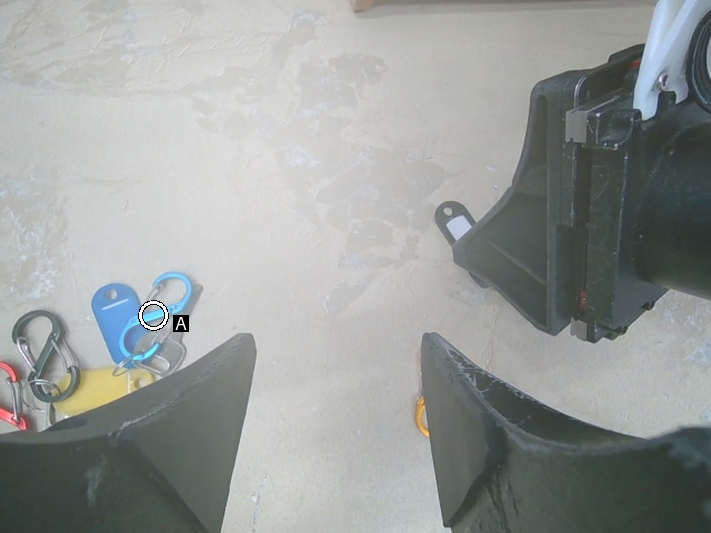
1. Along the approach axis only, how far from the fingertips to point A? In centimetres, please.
5.6 cm
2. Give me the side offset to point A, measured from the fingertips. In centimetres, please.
10.3 cm to the left
